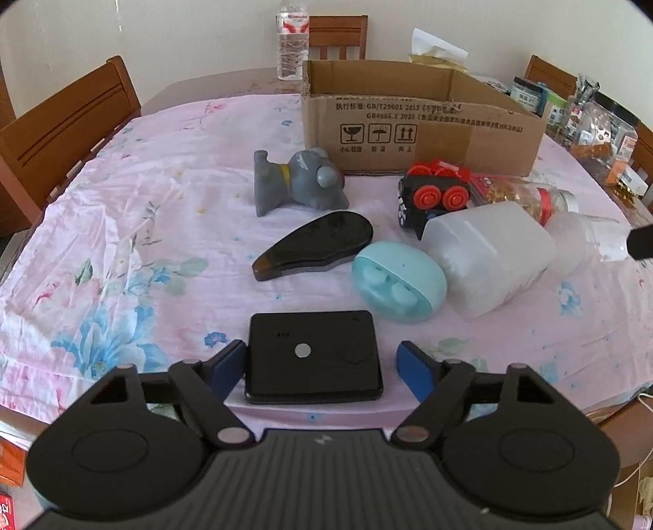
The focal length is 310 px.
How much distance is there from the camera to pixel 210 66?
3.513ft

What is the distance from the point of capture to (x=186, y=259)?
0.20 m

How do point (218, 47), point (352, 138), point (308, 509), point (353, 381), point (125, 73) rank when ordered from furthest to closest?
point (218, 47) > point (125, 73) > point (352, 138) > point (353, 381) > point (308, 509)

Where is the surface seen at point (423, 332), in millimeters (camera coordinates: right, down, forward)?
(58, 34, 165)

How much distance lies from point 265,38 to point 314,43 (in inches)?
8.75

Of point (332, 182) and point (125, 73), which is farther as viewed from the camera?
point (125, 73)

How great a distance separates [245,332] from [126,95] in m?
0.64

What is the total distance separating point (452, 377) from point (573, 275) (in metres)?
0.21

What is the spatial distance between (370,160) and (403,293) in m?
0.15

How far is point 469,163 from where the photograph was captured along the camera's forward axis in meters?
0.26

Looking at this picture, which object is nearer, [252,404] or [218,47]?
[252,404]

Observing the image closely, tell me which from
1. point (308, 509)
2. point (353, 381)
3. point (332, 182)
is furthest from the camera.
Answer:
point (332, 182)

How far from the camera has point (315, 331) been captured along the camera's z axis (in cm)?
15.2

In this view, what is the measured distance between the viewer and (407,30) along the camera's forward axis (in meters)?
1.01

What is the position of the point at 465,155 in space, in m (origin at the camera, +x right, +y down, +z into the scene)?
(0.138, -0.115, 0.257)

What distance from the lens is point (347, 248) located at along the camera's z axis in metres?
0.20

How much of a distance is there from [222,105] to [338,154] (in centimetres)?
27.9

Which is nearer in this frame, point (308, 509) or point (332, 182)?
point (308, 509)

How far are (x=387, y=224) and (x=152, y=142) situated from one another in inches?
13.10

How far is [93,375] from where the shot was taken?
136mm

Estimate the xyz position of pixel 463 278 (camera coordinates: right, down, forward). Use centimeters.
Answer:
(8.1, 0.3, 16.2)

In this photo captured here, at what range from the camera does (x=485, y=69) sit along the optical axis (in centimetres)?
113.4

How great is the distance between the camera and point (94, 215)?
0.768 ft
